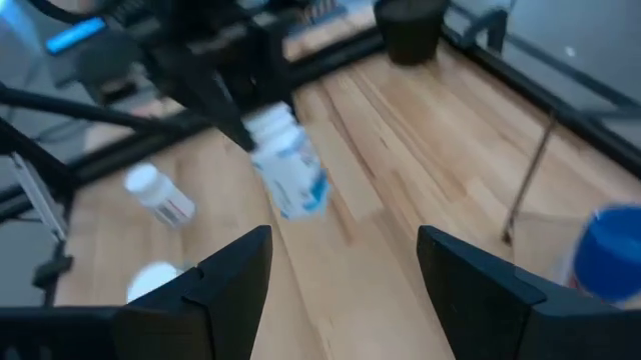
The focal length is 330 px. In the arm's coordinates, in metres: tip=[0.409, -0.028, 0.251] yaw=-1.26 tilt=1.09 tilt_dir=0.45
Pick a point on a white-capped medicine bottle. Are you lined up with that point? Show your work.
White-capped medicine bottle: pixel (150, 185)
Spot straight below the gripper: below the picture
Gap right in the picture ~ -0.274 m
Gap up in the picture ~ 0.209 m
Picture right, in the arm's axes = (cos(yaw), sin(yaw)) = (cos(-1.26), sin(-1.26)) = (0.306, -0.952)
Picture up, in the arm's axes = (-sin(yaw), cos(yaw)) = (0.952, 0.306)
Move = gap right * picture right + gap up * picture up = -0.274 * (0.306, -0.952) + 0.209 * (0.952, 0.306) = (0.115, 0.325) m
New position = tip + move = (0.409, -0.028) + (0.115, 0.325) = (0.524, 0.297) m
Length of the move = sqrt(0.115**2 + 0.325**2) = 0.345 m
Lined up (within 0.02 m)? 0.345 >= 0.02, so no
